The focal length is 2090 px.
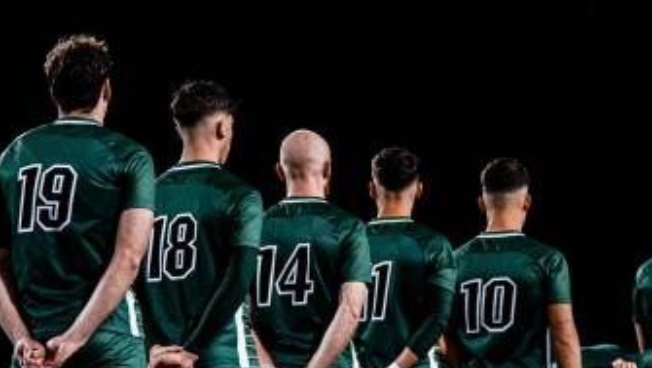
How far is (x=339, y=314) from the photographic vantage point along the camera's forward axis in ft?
30.9

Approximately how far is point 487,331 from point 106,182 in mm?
3564

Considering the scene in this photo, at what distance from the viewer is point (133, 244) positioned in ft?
25.6

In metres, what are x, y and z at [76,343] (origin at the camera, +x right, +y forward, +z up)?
(-0.93, 7.70, -0.59)

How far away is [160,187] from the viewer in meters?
9.01

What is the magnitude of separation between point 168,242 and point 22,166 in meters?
1.06

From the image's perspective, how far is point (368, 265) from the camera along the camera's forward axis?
970cm

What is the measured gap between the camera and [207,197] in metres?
8.86

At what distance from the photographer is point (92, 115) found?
8161mm

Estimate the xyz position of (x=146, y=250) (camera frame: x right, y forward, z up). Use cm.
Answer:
(-72, 840, -27)

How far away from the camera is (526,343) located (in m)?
10.9

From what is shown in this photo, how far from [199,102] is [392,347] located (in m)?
2.28

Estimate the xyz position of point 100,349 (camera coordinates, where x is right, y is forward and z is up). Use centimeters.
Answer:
(-84, 775, -62)

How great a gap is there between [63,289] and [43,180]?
427 mm

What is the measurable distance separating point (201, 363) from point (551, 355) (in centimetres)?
413

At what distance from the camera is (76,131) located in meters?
8.05

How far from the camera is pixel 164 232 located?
352 inches

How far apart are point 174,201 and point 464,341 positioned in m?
2.65
